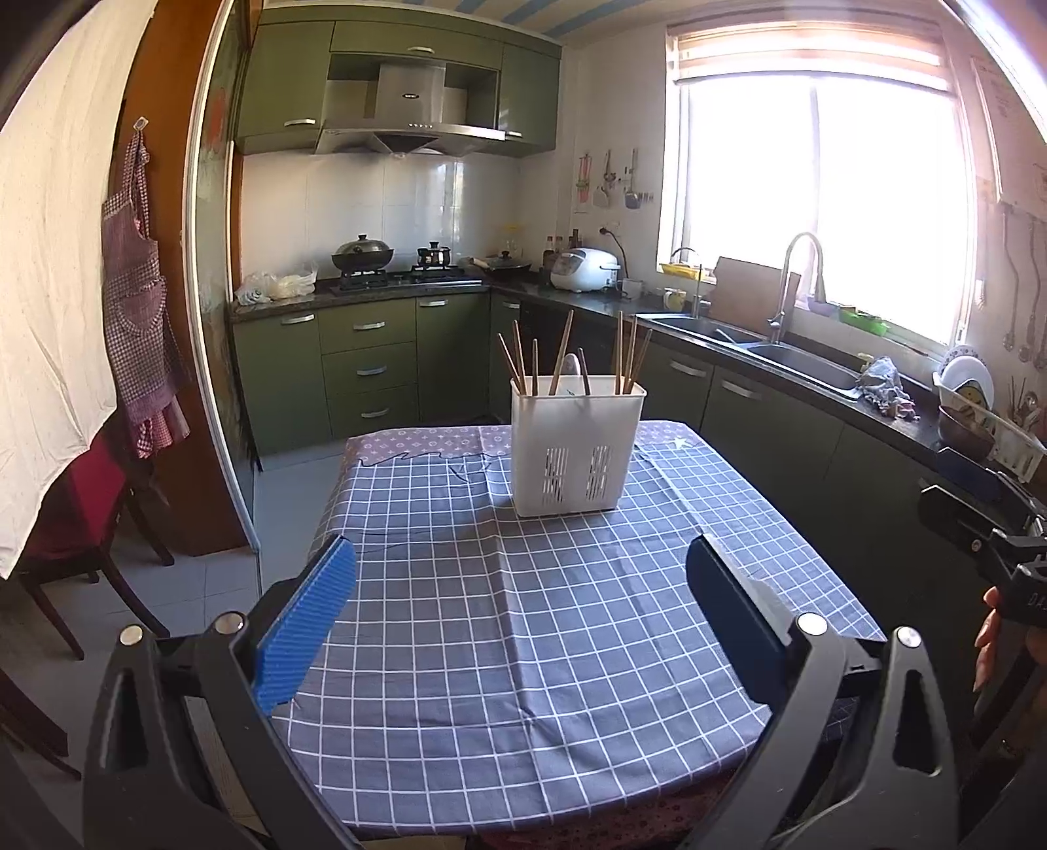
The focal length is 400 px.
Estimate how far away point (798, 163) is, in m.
1.054
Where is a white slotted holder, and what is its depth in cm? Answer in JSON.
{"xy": [572, 441], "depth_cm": 43.4}
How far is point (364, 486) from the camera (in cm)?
51.2
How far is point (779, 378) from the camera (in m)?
0.838
